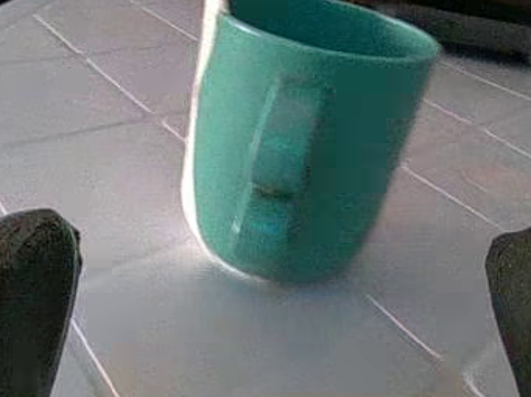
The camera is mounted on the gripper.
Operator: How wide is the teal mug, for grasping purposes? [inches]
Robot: 2.8
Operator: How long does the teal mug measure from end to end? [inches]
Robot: 4.5
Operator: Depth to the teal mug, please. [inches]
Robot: 7.3
